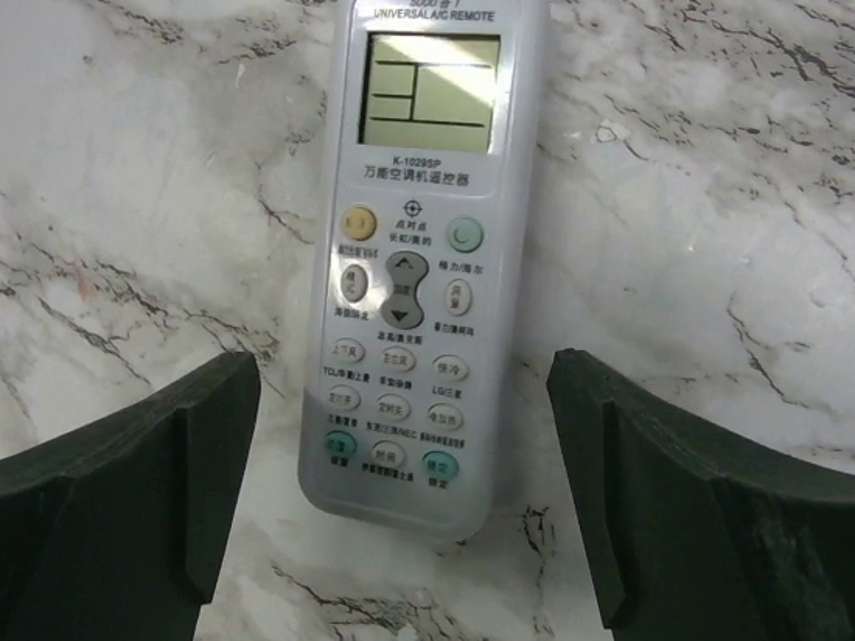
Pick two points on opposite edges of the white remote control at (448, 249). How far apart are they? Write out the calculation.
Actual size ≈ 4.7 cm
Opposite edges: (321, 237), (520, 257)
Apparent size = √((520 − 321)² + (257 − 237)²) = 200 px
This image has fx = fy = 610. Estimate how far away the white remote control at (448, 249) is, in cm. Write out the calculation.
Distance = focal length × actual size ÷ apparent size = 610 × 4.7 ÷ 200 = 14.3 cm
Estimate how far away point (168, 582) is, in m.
0.099
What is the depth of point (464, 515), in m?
0.140
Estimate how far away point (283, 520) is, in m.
0.178
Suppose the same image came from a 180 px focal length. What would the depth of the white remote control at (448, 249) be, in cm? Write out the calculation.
Distance = focal length × actual size ÷ apparent size = 180 × 4.7 ÷ 200 = 4.2 cm
